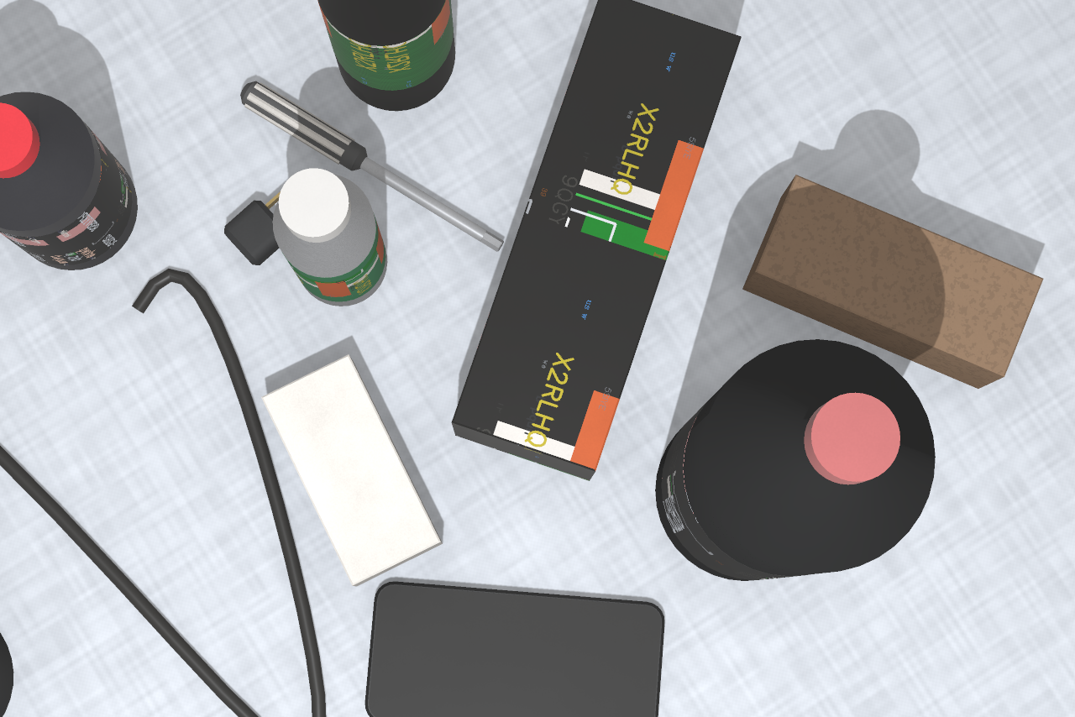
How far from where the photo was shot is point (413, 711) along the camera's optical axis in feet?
3.074

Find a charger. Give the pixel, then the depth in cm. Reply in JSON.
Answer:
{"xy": [254, 231], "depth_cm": 95.6}

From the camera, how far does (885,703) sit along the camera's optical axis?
0.949 metres

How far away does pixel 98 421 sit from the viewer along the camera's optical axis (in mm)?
961

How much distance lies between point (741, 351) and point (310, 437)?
0.218 metres

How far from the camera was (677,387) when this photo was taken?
967mm

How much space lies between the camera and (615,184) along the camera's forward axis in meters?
0.908

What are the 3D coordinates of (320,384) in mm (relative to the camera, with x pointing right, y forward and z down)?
(-104, 935, 13)

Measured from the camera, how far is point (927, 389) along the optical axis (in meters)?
0.969

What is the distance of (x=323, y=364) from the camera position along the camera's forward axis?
966 mm

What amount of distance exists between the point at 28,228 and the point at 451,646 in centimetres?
28.0

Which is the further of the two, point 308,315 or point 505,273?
point 308,315

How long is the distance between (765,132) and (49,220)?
1.172ft

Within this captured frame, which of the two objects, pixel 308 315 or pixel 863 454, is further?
pixel 308 315

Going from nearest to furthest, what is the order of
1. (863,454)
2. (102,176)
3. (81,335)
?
1. (863,454)
2. (102,176)
3. (81,335)

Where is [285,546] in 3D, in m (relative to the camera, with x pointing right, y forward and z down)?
(-0.123, 0.948, 0.092)

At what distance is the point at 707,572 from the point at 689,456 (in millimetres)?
187

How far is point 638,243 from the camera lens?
0.905 meters
